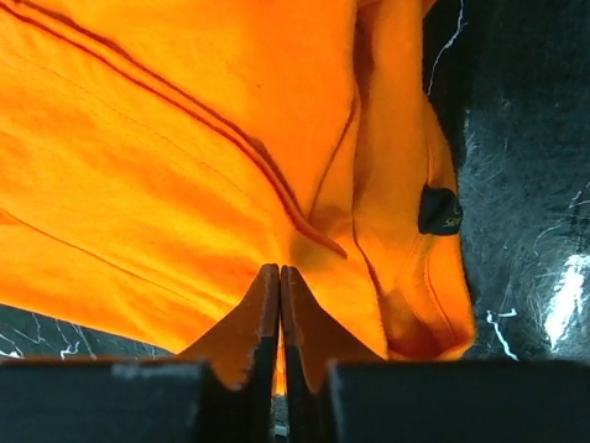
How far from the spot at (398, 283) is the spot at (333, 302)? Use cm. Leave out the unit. 2.4
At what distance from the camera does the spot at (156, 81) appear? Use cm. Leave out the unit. 14.4
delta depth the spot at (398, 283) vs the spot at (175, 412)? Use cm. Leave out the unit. 13.8
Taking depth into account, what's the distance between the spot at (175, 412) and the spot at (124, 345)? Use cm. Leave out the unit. 26.3
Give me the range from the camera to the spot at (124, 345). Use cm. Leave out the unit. 27.3
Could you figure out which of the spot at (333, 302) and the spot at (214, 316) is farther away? spot at (214, 316)
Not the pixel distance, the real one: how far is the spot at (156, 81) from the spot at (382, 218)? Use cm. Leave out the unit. 7.9
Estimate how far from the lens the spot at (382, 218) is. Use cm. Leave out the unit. 14.5
